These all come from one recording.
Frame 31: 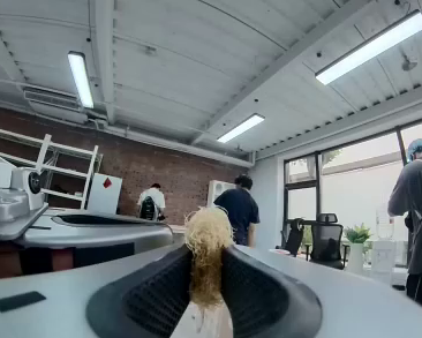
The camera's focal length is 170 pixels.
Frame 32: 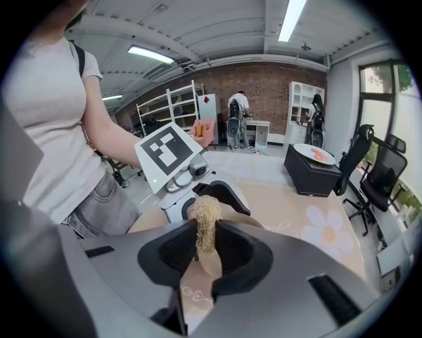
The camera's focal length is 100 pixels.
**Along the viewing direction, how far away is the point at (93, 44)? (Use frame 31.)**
~1.65 meters

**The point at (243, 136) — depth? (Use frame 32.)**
~2.59 meters

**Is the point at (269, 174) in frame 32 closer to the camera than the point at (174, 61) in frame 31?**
yes

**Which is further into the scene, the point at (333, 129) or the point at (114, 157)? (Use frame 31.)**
the point at (114, 157)

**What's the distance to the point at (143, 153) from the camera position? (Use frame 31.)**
~3.87 meters

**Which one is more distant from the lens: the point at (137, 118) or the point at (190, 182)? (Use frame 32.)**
the point at (137, 118)

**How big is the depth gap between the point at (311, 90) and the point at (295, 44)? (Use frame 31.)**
~0.68 meters

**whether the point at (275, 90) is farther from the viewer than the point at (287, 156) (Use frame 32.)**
yes

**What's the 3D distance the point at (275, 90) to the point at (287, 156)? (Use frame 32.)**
~3.20 meters

